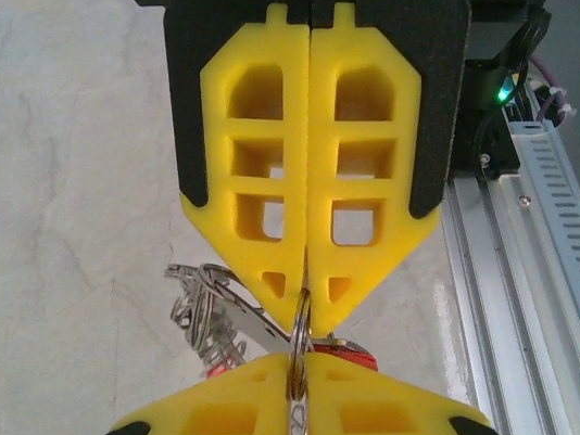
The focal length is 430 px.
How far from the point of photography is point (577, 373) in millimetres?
297

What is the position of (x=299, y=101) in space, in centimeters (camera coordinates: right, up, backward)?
(0.2, 2.0, -7.5)

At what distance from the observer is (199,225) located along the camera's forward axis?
8.5cm

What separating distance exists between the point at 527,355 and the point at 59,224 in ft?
1.331

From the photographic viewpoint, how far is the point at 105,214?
0.395 metres

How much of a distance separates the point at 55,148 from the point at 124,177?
0.094 m

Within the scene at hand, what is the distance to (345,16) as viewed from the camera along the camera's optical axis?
0.070 metres

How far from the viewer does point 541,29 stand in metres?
0.328

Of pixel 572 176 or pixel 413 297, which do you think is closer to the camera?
pixel 413 297

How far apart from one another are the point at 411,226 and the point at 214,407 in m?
0.047

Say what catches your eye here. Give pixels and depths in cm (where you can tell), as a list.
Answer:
- grey coiled-wire metal keyring (211, 305)
- pale tabletop (61, 169): 42.8 cm
- tiny red-headed keys (352, 355)

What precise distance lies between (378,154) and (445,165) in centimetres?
1.3

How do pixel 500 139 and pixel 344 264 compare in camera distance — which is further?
pixel 500 139

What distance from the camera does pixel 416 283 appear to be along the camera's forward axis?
34.2cm

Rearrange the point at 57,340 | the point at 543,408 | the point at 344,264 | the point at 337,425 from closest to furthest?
the point at 337,425, the point at 344,264, the point at 543,408, the point at 57,340

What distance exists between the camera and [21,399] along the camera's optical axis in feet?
1.011

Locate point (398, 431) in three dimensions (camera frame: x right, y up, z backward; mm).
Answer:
(18, -35, -69)

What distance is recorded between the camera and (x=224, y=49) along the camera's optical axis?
7.4 cm
